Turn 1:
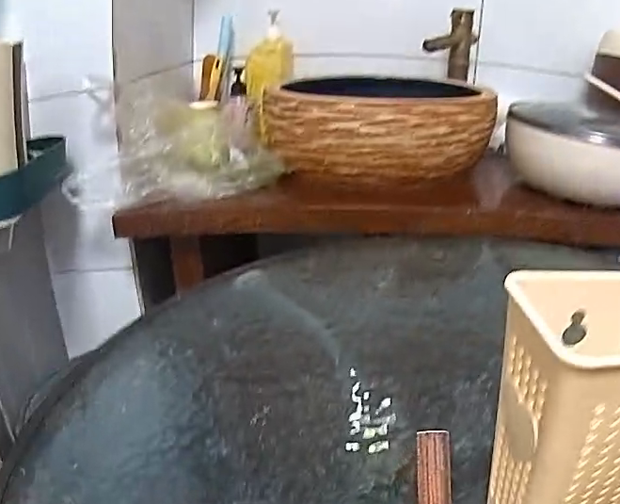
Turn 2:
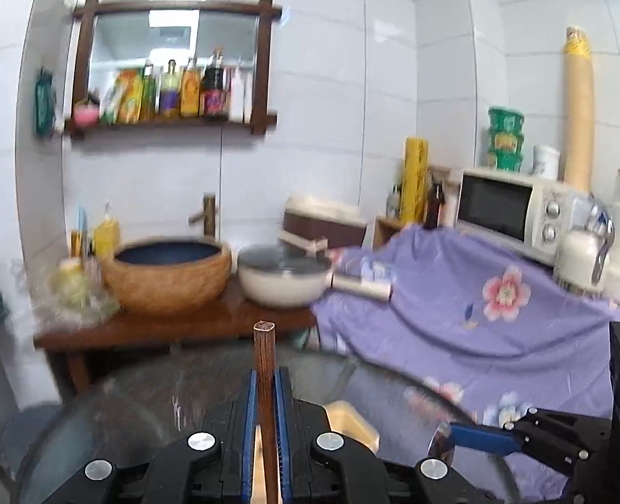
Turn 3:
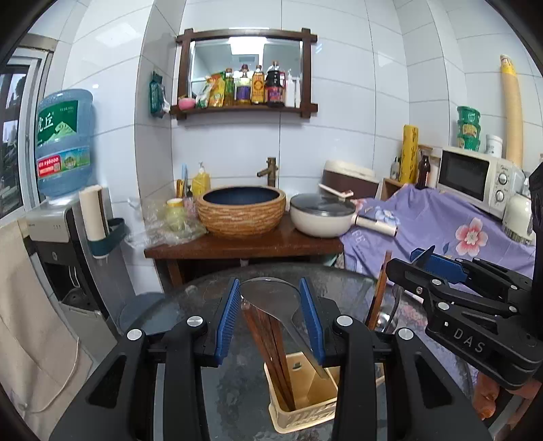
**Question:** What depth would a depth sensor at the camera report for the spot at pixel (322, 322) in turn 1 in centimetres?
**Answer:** 51.7

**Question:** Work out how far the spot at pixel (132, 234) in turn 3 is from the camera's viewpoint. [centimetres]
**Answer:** 69.9

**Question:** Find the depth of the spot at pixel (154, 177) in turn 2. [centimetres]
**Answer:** 108.0

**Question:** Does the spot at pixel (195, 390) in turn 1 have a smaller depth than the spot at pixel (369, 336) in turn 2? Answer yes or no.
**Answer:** yes

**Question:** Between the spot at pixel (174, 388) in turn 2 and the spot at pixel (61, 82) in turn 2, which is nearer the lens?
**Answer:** spot at pixel (174, 388) in turn 2

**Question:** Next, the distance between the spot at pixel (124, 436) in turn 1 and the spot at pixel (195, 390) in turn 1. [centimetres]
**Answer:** 7.0

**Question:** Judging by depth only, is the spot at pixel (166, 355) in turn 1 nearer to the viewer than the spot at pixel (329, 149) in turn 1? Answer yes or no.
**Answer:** yes

